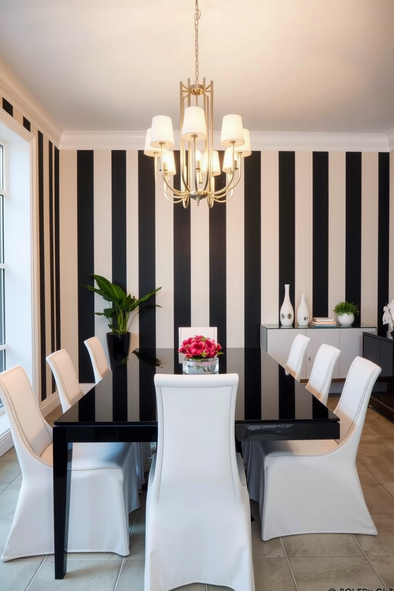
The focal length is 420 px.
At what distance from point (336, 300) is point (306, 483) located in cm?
318

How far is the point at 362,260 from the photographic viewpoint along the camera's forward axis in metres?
4.90

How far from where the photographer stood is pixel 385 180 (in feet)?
16.0

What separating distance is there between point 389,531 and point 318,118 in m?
3.70

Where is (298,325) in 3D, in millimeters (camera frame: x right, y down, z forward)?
(1144, 335, 4707)

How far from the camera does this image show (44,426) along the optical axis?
7.03ft

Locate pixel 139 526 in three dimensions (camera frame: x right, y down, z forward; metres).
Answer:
(-0.30, 1.22, 2.19)

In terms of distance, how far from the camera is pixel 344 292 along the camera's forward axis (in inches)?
193

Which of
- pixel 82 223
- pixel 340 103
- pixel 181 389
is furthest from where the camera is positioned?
pixel 82 223

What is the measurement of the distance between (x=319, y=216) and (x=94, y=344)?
10.2ft

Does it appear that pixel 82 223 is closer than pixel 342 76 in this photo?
No

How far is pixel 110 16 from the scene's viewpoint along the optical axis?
2582 mm

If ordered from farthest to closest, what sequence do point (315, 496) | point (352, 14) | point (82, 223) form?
point (82, 223) → point (352, 14) → point (315, 496)

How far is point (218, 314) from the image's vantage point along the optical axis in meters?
4.84

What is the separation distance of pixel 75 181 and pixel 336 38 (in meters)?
3.06

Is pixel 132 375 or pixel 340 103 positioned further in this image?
pixel 340 103

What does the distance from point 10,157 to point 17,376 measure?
2.53 metres

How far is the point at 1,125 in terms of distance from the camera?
3301 mm

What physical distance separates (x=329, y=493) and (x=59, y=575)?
4.24 feet

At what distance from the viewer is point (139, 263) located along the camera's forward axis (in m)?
4.80

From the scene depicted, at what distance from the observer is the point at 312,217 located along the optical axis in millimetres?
4875

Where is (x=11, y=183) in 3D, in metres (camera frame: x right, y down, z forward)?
(-1.67, -1.01, 3.75)

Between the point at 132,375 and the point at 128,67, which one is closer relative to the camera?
the point at 132,375
